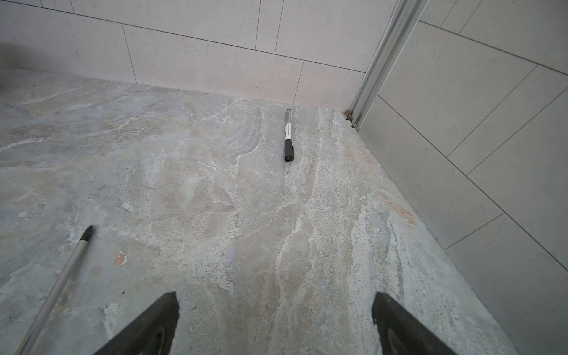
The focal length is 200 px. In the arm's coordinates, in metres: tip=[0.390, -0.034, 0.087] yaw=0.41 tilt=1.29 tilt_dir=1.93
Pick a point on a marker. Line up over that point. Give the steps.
Marker: at (288, 148)
Going straight down, the gripper lands at: (260, 334)
Offset right in the picture ≈ 0.025 m
Offset up in the picture ≈ 0.210 m
Picture right, in the arm's axes = (cos(yaw), sin(yaw)) = (cos(0.41), sin(0.41)) = (0.917, 0.399)
Picture up, in the arm's axes = (-sin(yaw), cos(yaw)) = (-0.399, 0.917)
Move = offset right × picture right + offset up × picture up = 0.025 × (0.917, 0.399) + 0.210 × (-0.399, 0.917) = (-0.061, 0.203) m
Goal = tip + move = (0.390, -0.034) + (-0.061, 0.203) = (0.329, 0.169) m
Length of the move = √((-0.061)² + 0.203²) = 0.212 m
Lined up before moving (within 0.02 m)? 0.212 ≥ 0.02, so no
